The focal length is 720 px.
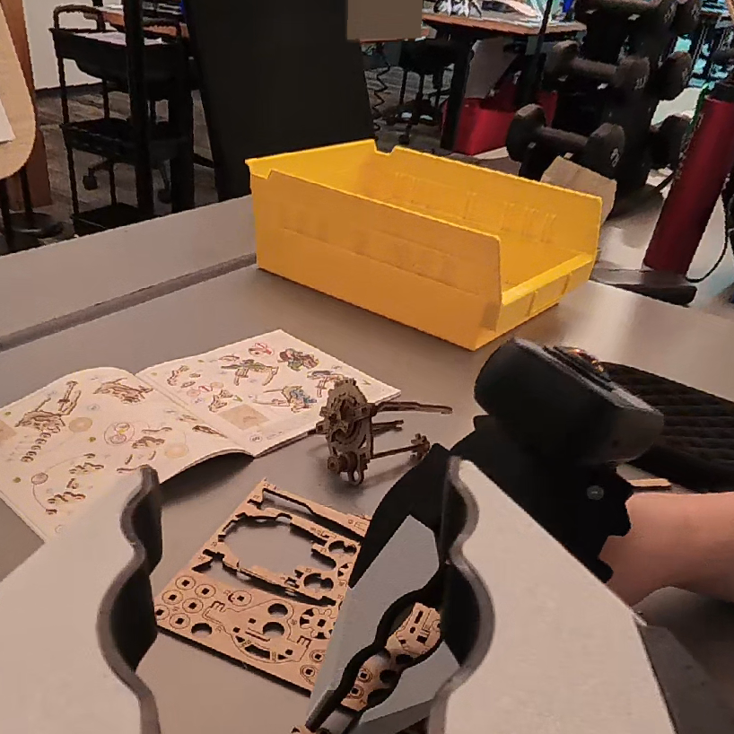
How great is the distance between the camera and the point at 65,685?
0.07 meters

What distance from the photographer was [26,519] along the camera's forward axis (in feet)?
1.26

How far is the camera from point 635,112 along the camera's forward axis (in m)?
1.32

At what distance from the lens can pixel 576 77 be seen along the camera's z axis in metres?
1.29

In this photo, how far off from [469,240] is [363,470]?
25.1 cm

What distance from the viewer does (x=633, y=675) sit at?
8.1 cm

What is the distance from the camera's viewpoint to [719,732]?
7.4 cm

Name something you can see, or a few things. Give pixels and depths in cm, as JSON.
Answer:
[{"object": "half-built model", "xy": [353, 427], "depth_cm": 46.2}]

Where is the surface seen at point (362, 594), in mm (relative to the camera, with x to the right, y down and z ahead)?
(-3, 98, 292)

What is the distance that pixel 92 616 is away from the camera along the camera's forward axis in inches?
3.37

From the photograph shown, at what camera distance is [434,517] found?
11.72 inches

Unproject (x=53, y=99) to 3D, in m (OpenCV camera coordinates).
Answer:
(-2.180, -1.722, 5.307)
